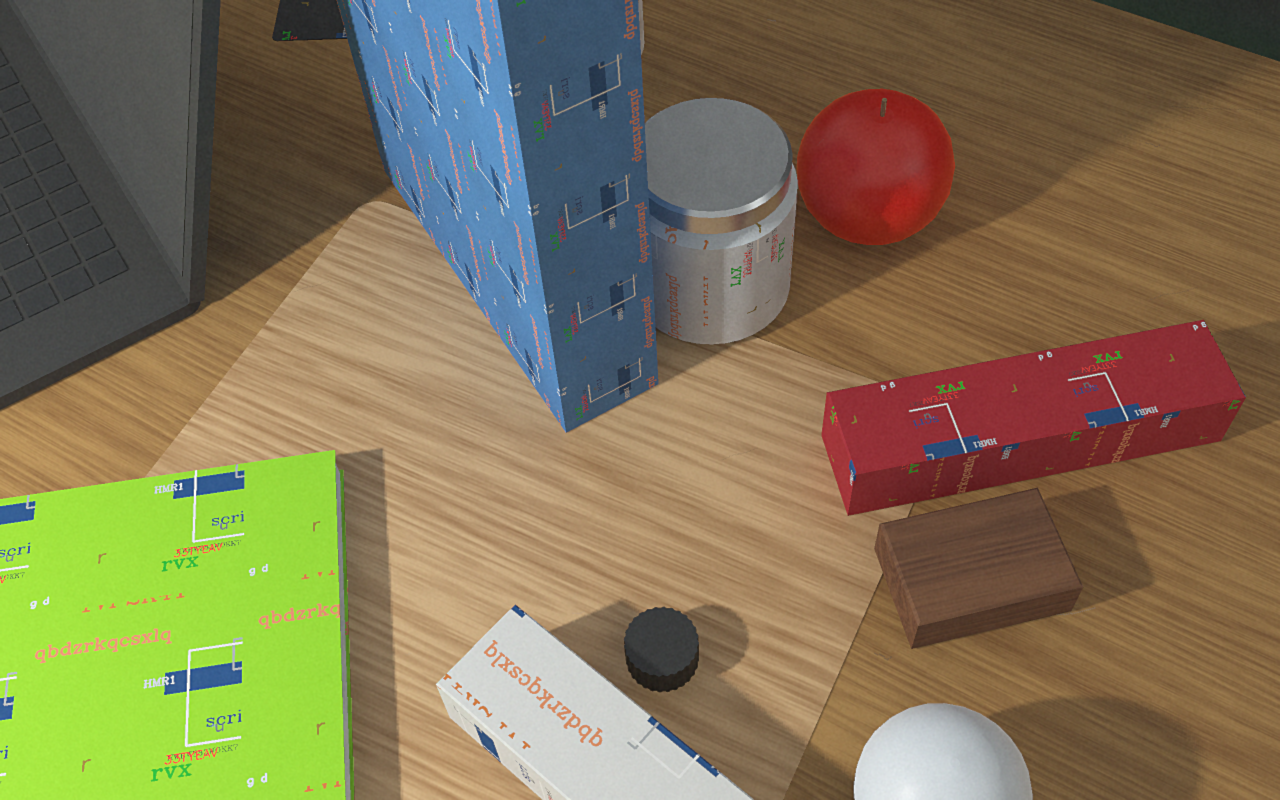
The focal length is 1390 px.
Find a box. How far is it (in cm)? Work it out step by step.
Position in the image: (1028, 416)
Endpoints: (828, 455), (1233, 374)
Apparent size = √((1233 - 828)² + (455 - 374)²) = 413 px
Real size ≈ 18.5 cm
Depth = focal length × real size / apparent size = 1390 × 18.5 / 413 = 62.3 cm
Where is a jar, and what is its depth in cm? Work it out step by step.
Position in the image: (719, 219)
Endpoints: (718, 98), (731, 341)
Apparent size = √((731 - 718)² + (341 - 98)²) = 243 px
Real size ≈ 11.7 cm
Depth = focal length × real size / apparent size = 1390 × 11.7 / 243 = 66.9 cm
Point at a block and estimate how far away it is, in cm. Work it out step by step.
Position in the image: (976, 567)
Endpoints: (889, 587), (1064, 546)
Apparent size = √((1064 - 889)² + (587 - 546)²) = 180 px
Real size ≈ 7.7 cm
Depth = focal length × real size / apparent size = 1390 × 7.7 / 180 = 59.5 cm
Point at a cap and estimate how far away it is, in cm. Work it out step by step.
Position in the image: (661, 649)
Endpoints: (661, 607), (661, 691)
Apparent size = 691 - 607 = 84 px
Real size ≈ 3.5 cm
Depth = focal length × real size / apparent size = 1390 × 3.5 / 84 = 57.9 cm
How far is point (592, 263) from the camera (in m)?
0.582
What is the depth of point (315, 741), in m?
0.568
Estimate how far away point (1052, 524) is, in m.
0.602
